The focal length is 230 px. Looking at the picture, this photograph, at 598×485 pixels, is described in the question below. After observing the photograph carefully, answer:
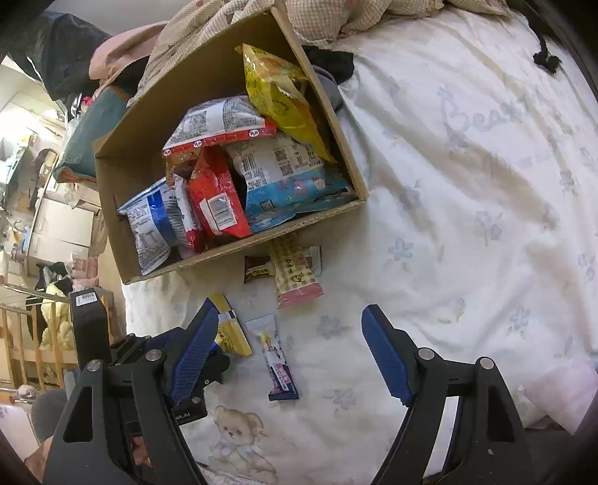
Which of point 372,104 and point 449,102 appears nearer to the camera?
point 449,102

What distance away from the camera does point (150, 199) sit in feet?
0.768

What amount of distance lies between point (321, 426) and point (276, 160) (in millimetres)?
254

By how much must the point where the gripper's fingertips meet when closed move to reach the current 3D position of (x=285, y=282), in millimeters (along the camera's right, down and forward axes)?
(-4, -8, 58)

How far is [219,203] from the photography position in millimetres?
204

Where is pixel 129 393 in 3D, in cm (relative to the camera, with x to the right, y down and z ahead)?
(-6.0, 5.4, 5.7)

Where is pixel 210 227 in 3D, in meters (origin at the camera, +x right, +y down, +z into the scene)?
(-0.079, -0.021, 0.220)

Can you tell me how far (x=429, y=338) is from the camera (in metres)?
0.154

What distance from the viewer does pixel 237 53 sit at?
0.520 ft

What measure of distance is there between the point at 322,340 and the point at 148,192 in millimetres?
261

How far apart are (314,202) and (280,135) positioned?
68mm

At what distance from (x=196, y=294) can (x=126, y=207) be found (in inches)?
5.80

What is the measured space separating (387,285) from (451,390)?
13.2 cm

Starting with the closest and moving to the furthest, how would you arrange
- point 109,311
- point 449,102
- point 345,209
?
point 345,209 → point 449,102 → point 109,311

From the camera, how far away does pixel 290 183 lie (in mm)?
196

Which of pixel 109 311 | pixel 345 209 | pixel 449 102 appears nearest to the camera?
pixel 345 209

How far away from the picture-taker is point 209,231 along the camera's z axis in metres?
0.231

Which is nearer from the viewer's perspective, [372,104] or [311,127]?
[311,127]

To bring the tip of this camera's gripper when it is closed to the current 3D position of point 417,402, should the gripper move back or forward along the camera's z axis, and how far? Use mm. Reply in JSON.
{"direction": "back", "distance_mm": 80}

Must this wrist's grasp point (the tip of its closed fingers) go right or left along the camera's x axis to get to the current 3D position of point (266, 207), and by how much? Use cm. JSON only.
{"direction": "left", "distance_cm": 2.2}

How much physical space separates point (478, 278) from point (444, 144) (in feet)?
0.420

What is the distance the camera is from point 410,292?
17.2 centimetres

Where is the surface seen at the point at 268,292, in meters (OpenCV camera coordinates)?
(-0.022, 0.047, 0.237)

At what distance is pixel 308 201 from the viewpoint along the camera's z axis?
20.6 cm

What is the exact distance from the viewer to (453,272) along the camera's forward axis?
155 mm

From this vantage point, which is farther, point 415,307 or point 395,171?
point 395,171

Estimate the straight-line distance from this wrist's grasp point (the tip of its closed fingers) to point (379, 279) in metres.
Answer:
0.097
